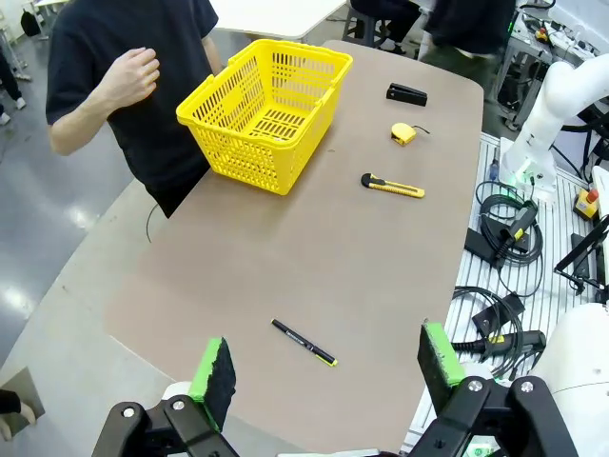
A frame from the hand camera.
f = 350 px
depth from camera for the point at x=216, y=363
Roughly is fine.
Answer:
12 cm
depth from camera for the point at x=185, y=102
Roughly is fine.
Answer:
62 cm
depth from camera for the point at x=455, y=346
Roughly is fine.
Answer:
68 cm
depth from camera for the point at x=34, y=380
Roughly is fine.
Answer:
124 cm
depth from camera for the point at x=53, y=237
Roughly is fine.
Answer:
175 cm
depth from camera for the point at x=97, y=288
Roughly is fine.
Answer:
154 cm
